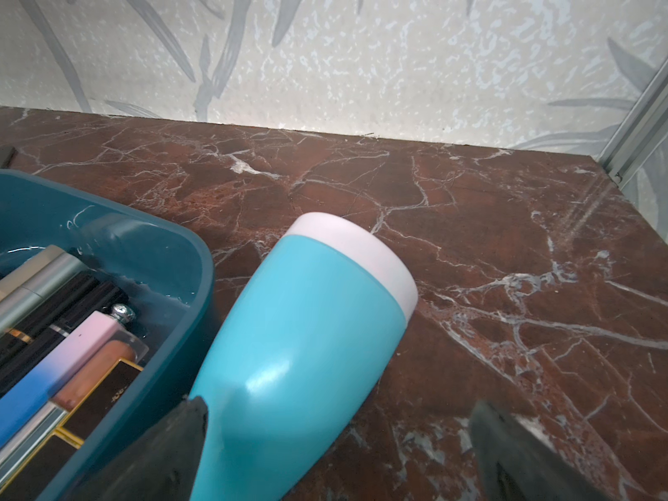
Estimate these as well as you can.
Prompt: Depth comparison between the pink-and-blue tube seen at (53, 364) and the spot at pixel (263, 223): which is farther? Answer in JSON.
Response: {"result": "spot at pixel (263, 223)"}

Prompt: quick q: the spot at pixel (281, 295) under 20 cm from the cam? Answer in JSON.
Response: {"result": true}

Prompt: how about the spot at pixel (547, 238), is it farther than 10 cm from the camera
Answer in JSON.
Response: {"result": true}

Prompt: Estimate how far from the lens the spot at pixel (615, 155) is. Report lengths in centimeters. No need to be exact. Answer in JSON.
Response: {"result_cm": 38}

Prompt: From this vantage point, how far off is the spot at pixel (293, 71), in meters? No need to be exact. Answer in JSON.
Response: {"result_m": 0.39}

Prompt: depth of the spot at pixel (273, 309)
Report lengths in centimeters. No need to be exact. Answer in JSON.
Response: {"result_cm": 12}

